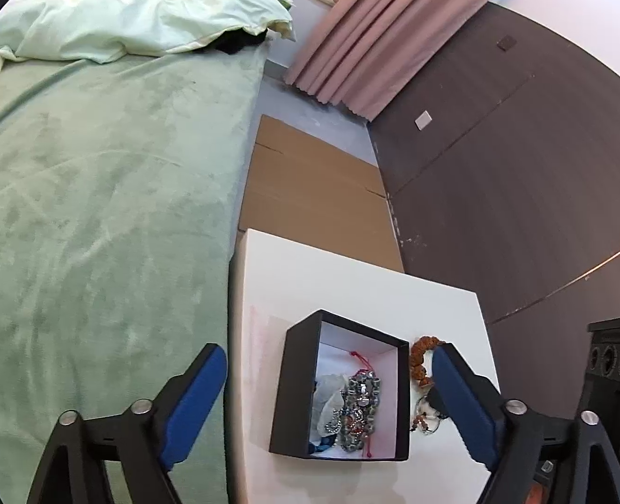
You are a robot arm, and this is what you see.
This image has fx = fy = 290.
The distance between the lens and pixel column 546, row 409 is 0.493 metres.
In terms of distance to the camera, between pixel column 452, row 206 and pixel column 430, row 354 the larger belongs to pixel column 452, row 206.
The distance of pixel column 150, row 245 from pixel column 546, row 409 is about 0.909 metres.
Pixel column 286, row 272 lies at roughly 0.299 metres from the camera.
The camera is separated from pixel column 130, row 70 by 0.325 metres.
